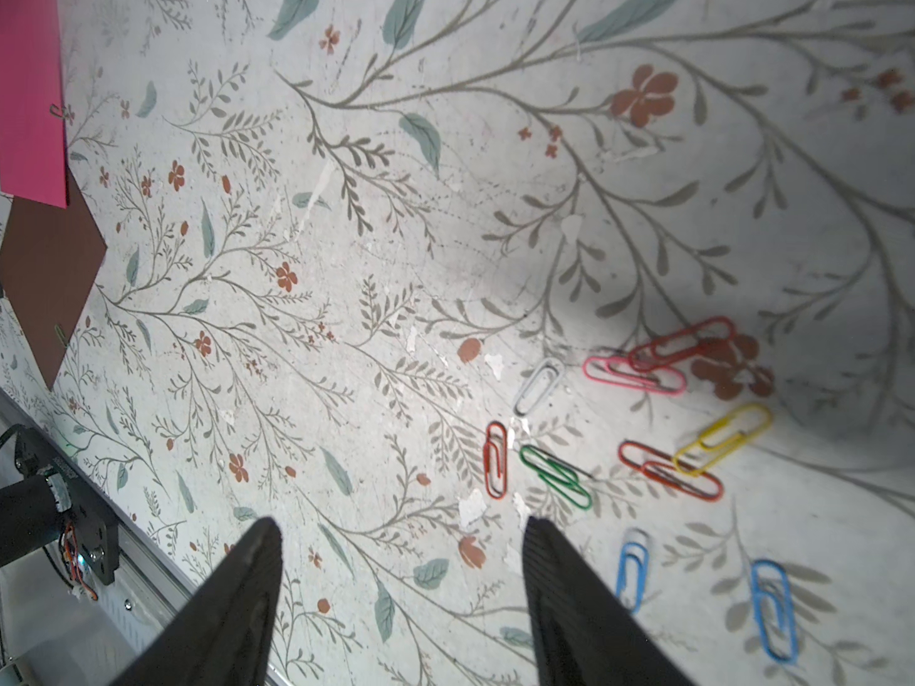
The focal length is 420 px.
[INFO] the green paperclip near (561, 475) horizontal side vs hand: right
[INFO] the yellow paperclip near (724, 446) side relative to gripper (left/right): right
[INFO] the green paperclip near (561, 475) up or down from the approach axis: down
